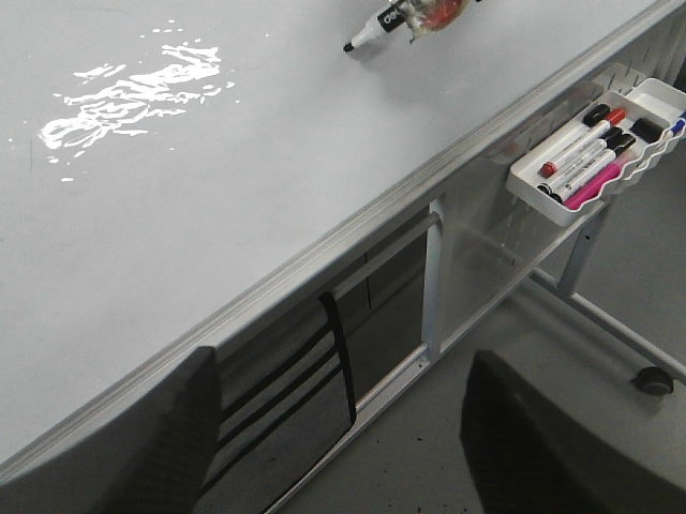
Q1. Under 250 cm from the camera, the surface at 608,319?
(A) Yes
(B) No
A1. A

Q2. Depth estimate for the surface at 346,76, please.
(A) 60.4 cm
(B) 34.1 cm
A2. B

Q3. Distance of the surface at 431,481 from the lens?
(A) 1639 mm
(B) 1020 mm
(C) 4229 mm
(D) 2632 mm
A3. B

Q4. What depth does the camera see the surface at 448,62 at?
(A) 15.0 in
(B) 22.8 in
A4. A

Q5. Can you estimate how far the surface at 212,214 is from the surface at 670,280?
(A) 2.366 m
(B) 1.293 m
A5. B

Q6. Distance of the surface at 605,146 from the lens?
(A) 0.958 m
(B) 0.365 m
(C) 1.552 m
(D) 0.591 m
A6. D

